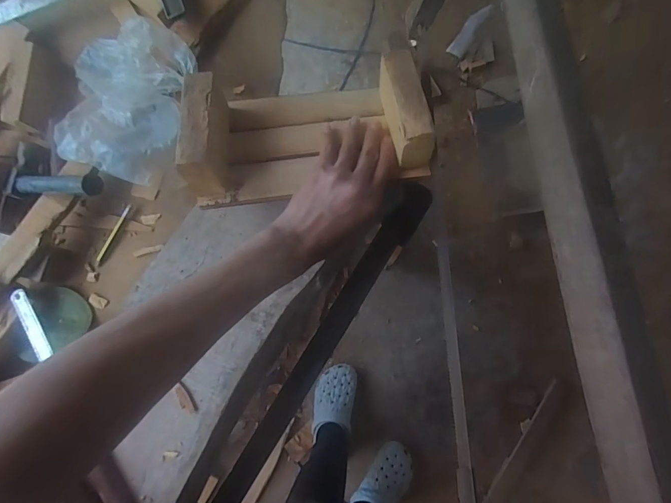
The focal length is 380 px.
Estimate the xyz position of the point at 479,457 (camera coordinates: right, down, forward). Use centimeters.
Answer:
(43.3, 61.9, 111.8)

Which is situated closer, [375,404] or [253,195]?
[253,195]

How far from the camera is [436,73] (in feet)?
3.977

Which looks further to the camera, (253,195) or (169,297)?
(253,195)

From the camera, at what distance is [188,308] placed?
0.312 m

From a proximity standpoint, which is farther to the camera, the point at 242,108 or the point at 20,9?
the point at 20,9

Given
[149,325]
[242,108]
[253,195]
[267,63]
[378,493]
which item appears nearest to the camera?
[149,325]

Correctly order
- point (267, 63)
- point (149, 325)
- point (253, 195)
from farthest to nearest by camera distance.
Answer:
point (267, 63) → point (253, 195) → point (149, 325)

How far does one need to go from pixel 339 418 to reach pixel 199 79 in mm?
937

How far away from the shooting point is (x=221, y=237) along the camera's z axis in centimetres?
46.0

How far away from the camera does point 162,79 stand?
479 millimetres

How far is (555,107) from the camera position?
22.8 centimetres

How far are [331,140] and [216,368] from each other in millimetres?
286

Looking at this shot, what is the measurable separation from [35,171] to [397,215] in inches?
19.86

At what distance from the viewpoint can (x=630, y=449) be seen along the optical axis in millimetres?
173

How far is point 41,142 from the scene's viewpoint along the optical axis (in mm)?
565

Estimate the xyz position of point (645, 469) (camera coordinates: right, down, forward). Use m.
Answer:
(0.143, 0.100, 0.168)

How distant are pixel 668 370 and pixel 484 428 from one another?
65.0 cm

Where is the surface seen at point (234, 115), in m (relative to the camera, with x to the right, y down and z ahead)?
(-0.118, -0.161, 0.457)

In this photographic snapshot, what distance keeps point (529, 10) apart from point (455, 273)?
0.968 meters

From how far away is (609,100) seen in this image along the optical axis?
1195 millimetres

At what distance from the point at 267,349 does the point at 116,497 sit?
0.219 metres

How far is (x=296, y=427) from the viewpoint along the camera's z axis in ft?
3.768
